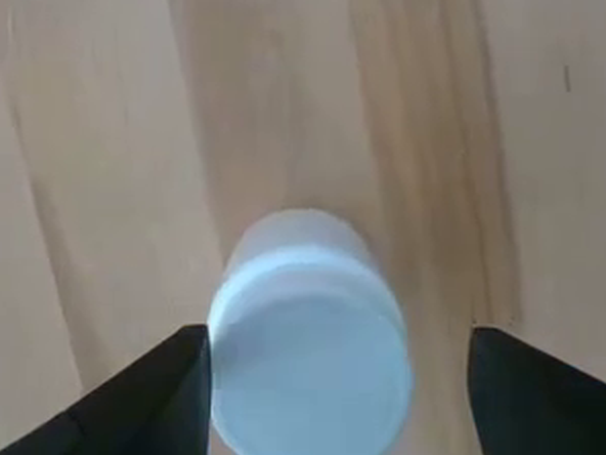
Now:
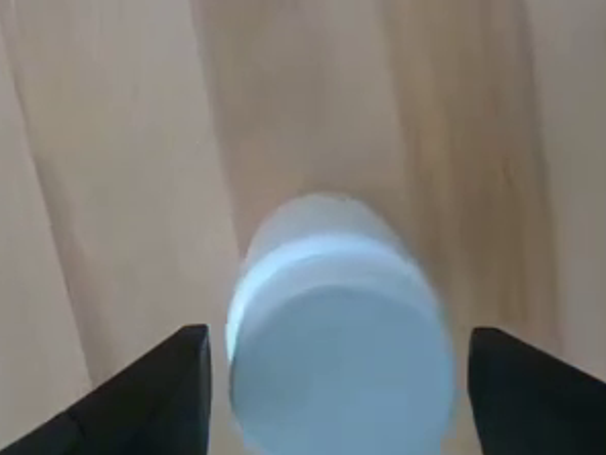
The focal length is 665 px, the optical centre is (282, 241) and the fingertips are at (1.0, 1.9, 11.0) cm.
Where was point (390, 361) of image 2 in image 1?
[355, 365]
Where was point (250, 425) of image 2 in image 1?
[230, 420]
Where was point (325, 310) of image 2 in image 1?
[297, 316]
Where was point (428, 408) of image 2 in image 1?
[386, 408]
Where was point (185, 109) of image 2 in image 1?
[172, 133]
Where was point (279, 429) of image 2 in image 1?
[256, 425]
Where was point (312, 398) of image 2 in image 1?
[284, 399]
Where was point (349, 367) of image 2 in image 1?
[318, 371]
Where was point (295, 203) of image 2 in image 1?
[274, 217]
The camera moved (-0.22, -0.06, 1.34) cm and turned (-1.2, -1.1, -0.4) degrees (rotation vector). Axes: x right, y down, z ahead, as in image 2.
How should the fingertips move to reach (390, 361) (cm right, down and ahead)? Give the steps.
Same point in image 1: (355, 365)
Lens distortion: small
Without the rotation = (355, 365) rotated by (1.2, 1.1, 0.4) degrees = (367, 351)
Shift in x = 367 - 390 = -23 px
Pixels from centre = 367 - 282 = 85 px
Depth = (focal length × move right - pixels from centre × move ahead) / shift = (665 × (-0.22) - 85 × 1.34) / (-23) = (-146.3 - 113.9) / (-23) = -260.2 / (-23) = 11.3 cm
Right of the camera = (x - centre x) × depth / focal length = (390 - 282) × 11.3 / 665 = 1.8 cm
Down from the camera = (y - centre y) × depth / focal length = (361 - 241) × 11.3 / 665 = 2.0 cm
Offset = (right, down, depth) - fingertips = (1.8, 2.0, 11.3) - (1.0, 1.9, 11.0) = (0.8, 0.1, 0.3) cm
Between the fingers? yes
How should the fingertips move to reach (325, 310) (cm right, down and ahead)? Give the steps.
Same point in image 1: (297, 316)
Lens distortion: small
Without the rotation = (297, 316) rotated by (1.2, 1.1, 0.4) degrees = (309, 302)
Shift in x = 309 - 325 = -16 px
Pixels from centre = 309 - 282 = 27 px
Depth = (focal length × move right - pixels from centre × move ahead) / shift = (665 × (-0.22) - 27 × 1.34) / (-16) = (-146.3 - 36.18) / (-16) = -182.48 / (-16) = 11.4 cm
Right of the camera = (x - centre x) × depth / focal length = (325 - 282) × 11.4 / 665 = 0.7 cm
Down from the camera = (y - centre y) × depth / focal length = (310 - 241) × 11.4 / 665 = 1.2 cm
Offset = (right, down, depth) - fingertips = (0.7, 1.2, 11.4) - (1.0, 1.9, 11.0) = (-0.3, -0.7, 0.4) cm
Between the fingers? maybe
